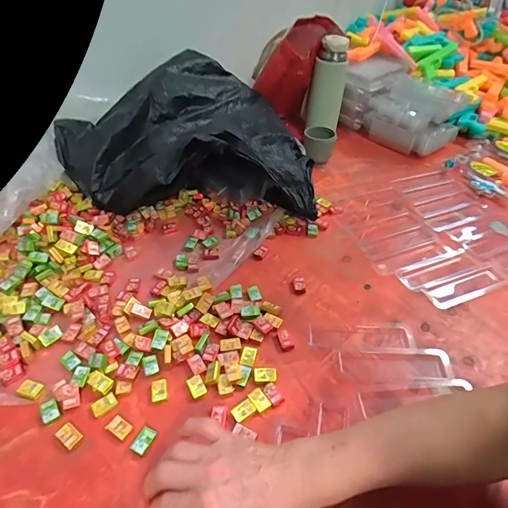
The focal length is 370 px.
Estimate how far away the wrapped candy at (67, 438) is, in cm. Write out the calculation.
Opposite edges: (60, 427), (77, 444)
Physical size ≈ 2.6 cm
Size in pixels = √((77 − 60)² + (444 − 427)²) = 24 px
Depth = focal length × physical size / size in pixels = 370 × 2.6 / 24 = 40.1 cm
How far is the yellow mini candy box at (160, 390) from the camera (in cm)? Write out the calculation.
Opposite edges: (159, 379), (159, 402)
Physical size ≈ 2.7 cm
Size in pixels = 402 − 379 = 23 px
Depth = focal length × physical size / size in pixels = 370 × 2.7 / 23 = 43.4 cm
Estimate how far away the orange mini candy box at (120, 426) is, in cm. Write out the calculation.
Opposite edges: (110, 420), (128, 435)
Physical size ≈ 2.5 cm
Size in pixels = √((128 − 110)² + (435 − 420)²) = 23 px
Depth = focal length × physical size / size in pixels = 370 × 2.5 / 23 = 40.2 cm
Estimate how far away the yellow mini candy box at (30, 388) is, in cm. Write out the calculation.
Opposite edges: (19, 386), (41, 394)
Physical size ≈ 2.7 cm
Size in pixels = √((41 − 19)² + (394 − 386)²) = 23 px
Depth = focal length × physical size / size in pixels = 370 × 2.7 / 23 = 43.4 cm
